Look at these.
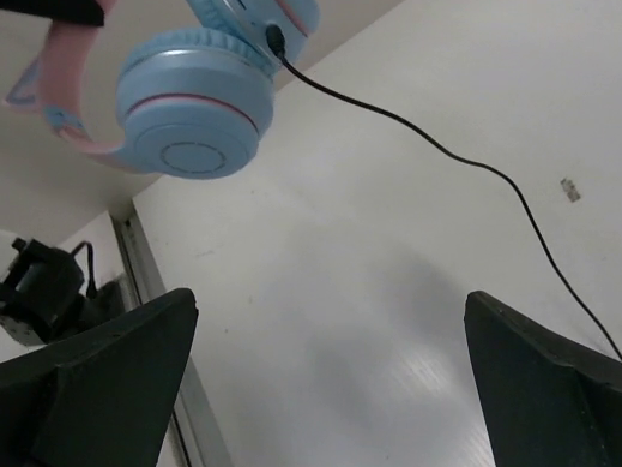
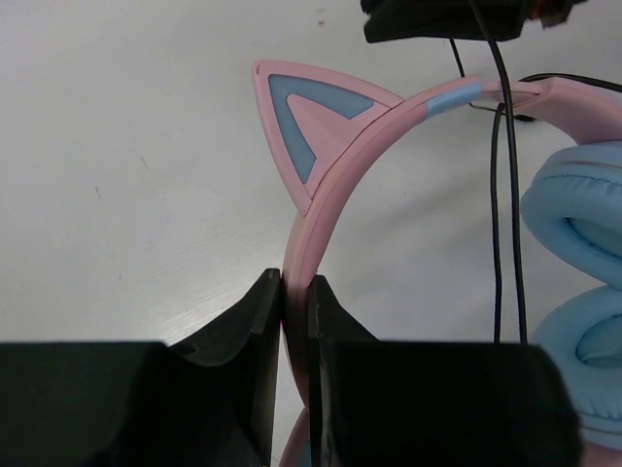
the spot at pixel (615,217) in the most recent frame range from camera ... 14 cm
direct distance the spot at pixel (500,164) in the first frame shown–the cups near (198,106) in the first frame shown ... 35 cm
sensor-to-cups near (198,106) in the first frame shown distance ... 23 cm
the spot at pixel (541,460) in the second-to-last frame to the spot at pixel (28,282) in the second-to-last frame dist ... 50 cm
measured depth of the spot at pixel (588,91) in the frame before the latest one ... 48 cm
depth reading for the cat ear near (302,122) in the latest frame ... 13 cm
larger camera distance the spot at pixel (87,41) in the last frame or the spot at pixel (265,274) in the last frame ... the spot at pixel (87,41) in the last frame
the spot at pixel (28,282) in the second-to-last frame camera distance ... 47 cm
